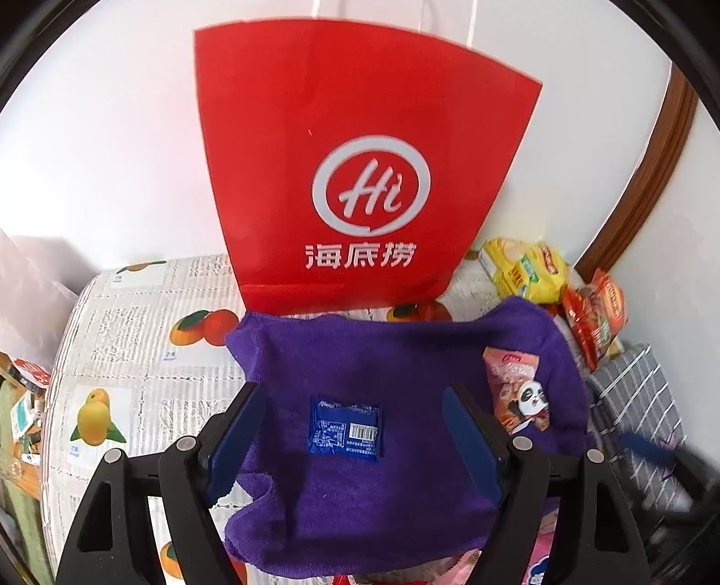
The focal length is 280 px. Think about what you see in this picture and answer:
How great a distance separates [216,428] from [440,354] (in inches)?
9.27

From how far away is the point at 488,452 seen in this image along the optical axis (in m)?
0.068

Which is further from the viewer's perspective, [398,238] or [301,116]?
[398,238]

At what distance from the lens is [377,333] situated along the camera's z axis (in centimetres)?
25.7

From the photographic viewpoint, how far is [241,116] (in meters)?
0.130

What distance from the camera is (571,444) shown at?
200 mm

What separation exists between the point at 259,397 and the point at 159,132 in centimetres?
28.4

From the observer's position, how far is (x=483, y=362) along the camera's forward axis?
0.274 m

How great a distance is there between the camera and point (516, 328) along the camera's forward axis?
0.286 metres

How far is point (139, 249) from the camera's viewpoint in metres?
0.298

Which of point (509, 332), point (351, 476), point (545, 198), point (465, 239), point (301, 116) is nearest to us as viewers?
point (301, 116)

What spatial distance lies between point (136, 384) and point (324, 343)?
20.4 centimetres

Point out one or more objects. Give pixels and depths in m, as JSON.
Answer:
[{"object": "purple towel", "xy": [405, 360], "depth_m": 0.263}, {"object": "blue packet", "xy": [345, 427], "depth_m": 0.205}, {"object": "orange-red bag", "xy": [591, 316], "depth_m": 0.299}, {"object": "red paper bag", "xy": [358, 168], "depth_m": 0.173}, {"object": "panda snack pack", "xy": [519, 388], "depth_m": 0.214}, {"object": "desk", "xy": [129, 325], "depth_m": 0.248}]

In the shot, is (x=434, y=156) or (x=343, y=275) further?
(x=343, y=275)

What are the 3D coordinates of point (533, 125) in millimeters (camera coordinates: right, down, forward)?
(225, -222, 265)

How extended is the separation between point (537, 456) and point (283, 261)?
221 millimetres

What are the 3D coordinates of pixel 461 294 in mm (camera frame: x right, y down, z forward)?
(136, 2, 358)

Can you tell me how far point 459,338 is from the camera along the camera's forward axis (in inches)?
10.77
